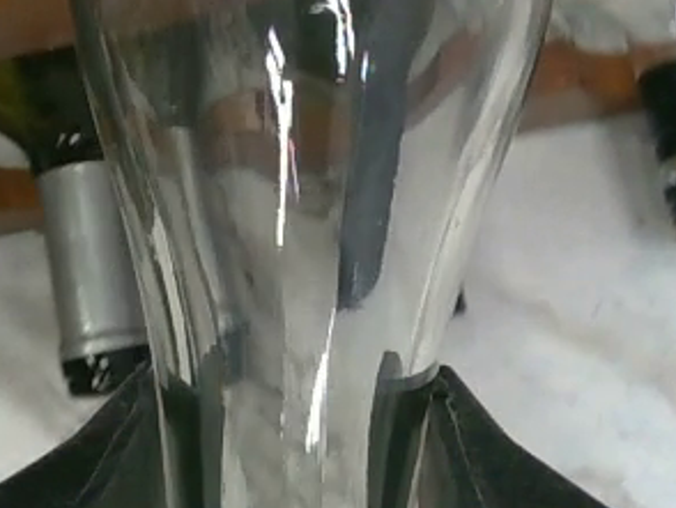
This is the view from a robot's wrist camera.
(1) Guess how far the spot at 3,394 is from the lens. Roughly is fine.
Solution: about 12 in
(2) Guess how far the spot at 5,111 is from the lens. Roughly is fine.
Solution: about 11 in
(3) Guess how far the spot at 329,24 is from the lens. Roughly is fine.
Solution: about 4 in
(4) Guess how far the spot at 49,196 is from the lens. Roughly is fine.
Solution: about 11 in
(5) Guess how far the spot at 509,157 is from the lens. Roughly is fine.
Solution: about 12 in
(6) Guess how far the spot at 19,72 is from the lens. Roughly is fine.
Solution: about 11 in
